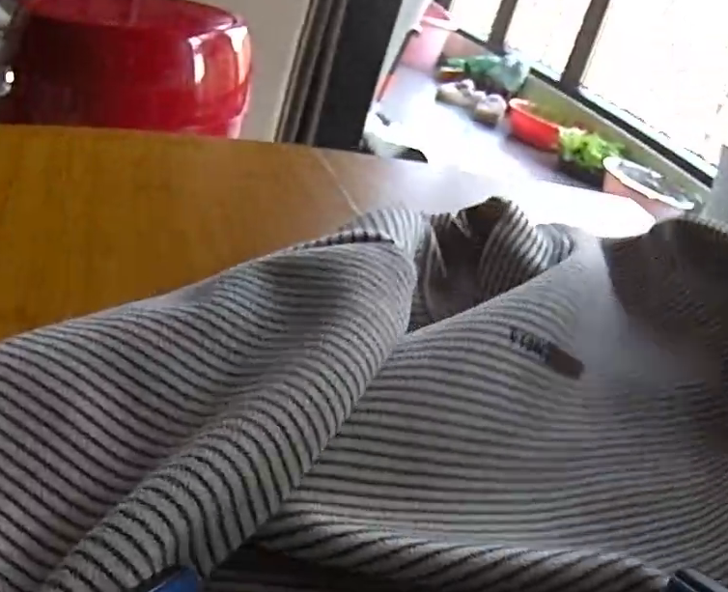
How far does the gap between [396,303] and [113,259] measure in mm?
142

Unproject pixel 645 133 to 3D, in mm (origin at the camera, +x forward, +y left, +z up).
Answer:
(2609, -1066, 654)

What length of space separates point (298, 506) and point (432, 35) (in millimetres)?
3705

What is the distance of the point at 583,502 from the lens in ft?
0.547

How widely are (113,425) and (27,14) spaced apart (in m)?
0.547

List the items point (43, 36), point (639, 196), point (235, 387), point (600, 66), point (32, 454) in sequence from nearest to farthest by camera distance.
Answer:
point (32, 454) < point (235, 387) < point (43, 36) < point (639, 196) < point (600, 66)

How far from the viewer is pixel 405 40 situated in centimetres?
189.3

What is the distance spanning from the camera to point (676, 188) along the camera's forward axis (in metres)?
2.376

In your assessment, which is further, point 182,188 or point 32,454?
point 182,188

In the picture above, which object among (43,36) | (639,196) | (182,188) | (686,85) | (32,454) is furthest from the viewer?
(686,85)

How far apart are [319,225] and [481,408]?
0.199m

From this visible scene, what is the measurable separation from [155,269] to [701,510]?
8.65 inches

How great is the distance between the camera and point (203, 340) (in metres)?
0.183

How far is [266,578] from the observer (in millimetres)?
145

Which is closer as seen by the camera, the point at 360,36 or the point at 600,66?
the point at 360,36

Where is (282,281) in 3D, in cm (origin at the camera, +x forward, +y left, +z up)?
(20.4, 2.3, 0.4)

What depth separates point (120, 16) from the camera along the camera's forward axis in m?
0.583

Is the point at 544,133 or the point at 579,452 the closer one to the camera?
the point at 579,452

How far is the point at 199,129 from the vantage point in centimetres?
63.5

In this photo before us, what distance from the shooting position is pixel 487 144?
2624mm

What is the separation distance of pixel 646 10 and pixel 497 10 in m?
1.063

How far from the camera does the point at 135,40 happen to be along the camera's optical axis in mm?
562

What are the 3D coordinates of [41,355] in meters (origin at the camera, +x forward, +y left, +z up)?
(0.162, 0.078, -0.012)
